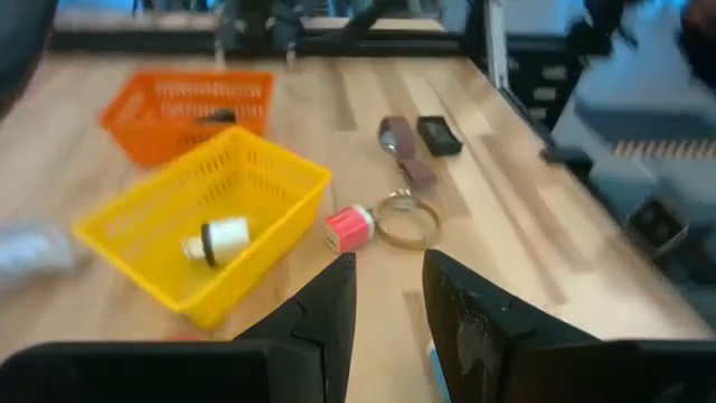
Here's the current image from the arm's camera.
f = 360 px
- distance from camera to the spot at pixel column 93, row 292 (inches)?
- That's 11 in.
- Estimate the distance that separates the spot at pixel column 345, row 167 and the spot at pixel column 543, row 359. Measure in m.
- Somewhere around 0.35 m.
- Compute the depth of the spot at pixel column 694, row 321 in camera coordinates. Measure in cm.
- That's 29 cm.
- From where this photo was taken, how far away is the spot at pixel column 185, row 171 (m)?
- 0.30 m from the camera.
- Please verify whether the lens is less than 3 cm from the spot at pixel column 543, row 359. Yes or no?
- No.
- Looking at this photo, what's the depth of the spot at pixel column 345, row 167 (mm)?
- It's roughly 394 mm from the lens.
